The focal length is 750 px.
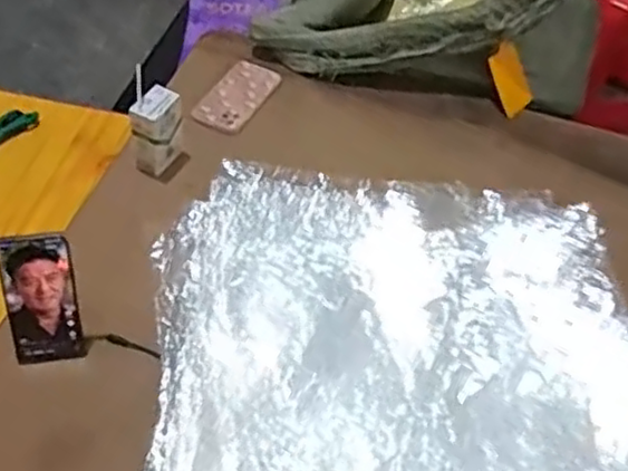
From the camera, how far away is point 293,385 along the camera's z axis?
1.851 ft

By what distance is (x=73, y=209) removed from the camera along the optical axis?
106.7cm

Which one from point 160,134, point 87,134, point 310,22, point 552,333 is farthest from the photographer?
point 310,22

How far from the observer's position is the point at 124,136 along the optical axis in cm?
113.2

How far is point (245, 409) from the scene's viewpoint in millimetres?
547

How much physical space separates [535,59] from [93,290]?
829mm

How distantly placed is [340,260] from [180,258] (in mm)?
133

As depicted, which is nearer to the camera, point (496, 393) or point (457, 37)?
point (496, 393)

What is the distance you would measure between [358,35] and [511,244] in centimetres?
71.5

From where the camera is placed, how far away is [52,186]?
106.4cm

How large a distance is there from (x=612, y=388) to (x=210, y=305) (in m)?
0.312

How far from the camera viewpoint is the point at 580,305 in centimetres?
60.1

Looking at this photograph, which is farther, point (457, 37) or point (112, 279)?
point (457, 37)

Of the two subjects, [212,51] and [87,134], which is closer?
[87,134]

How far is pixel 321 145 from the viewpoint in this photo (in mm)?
1160

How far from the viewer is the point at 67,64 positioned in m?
2.004

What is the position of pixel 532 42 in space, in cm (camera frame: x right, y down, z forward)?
(37.1, -32.8, 127.8)

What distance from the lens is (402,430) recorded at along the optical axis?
551 mm

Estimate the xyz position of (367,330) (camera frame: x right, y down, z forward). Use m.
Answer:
(0.042, 0.075, 0.594)

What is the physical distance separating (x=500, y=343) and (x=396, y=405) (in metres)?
0.096

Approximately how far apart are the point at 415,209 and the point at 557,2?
2.301 feet

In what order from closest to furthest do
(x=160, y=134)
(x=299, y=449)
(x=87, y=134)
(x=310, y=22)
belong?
(x=299, y=449) < (x=160, y=134) < (x=87, y=134) < (x=310, y=22)

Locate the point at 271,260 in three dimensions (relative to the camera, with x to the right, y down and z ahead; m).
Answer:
(-0.036, 0.021, 0.622)
